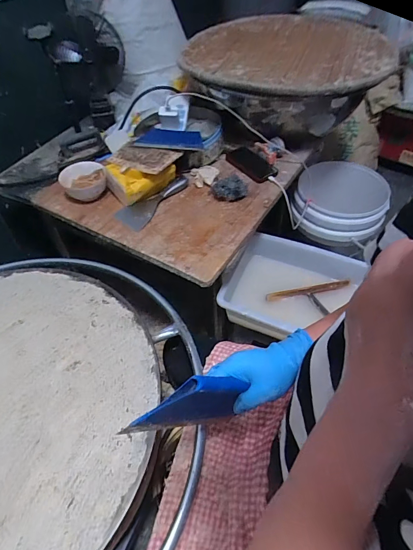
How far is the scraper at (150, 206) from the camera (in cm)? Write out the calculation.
Edge pixels: (117, 219), (188, 180)
Actual span parallel to the image plane ≈ 21.0 cm
Span in pixels = √((188 - 117)² + (219 - 180)²) = 81 px
Focal length ≈ 340 px
Distance = focal length × actual span / span in pixels = 340 × 21.0 / 81 = 88.1 cm
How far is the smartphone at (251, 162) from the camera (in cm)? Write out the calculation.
Edge pixels: (228, 151), (268, 179)
Actual span parallel to the image plane ≈ 13.8 cm
Span in pixels = √((268 - 228)² + (179 - 151)²) = 49 px
Distance = focal length × actual span / span in pixels = 340 × 13.8 / 49 = 95.8 cm
